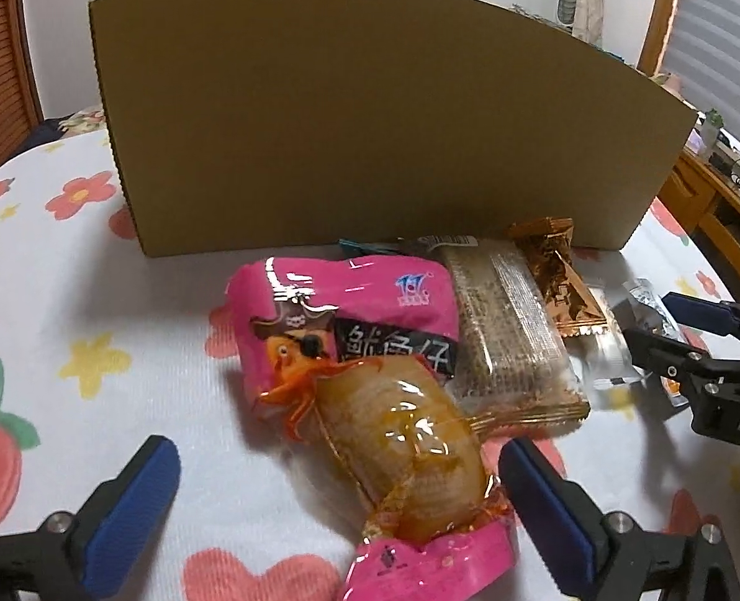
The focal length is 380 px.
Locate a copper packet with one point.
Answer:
(562, 279)

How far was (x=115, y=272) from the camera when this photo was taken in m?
0.152

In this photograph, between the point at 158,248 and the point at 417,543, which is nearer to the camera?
the point at 417,543

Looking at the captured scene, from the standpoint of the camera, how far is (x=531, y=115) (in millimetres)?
143

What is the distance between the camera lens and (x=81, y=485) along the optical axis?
87 millimetres

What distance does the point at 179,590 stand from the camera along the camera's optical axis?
7.5 centimetres

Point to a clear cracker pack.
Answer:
(512, 329)

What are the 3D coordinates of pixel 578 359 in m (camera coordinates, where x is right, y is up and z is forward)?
(0.100, -0.026, 0.161)

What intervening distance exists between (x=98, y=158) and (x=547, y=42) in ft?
0.990

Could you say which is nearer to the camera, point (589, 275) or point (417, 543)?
point (417, 543)

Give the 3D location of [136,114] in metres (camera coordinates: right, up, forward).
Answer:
(-0.082, 0.070, 0.108)

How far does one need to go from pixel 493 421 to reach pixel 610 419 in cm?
6.8

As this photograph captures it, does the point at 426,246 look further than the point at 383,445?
Yes

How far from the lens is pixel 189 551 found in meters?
0.084

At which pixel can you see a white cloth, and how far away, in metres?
(34, 354), 0.114 metres

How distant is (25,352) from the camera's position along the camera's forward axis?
0.113m

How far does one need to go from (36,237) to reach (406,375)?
0.735 ft

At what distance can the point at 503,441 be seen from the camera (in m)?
0.128

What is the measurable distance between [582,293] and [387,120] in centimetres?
11.7

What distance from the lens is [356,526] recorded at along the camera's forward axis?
100 mm

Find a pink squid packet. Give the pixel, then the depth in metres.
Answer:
(375, 391), 0.101 metres

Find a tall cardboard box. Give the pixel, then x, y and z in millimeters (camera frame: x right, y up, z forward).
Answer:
(375, 130), at (3, 67, 139)
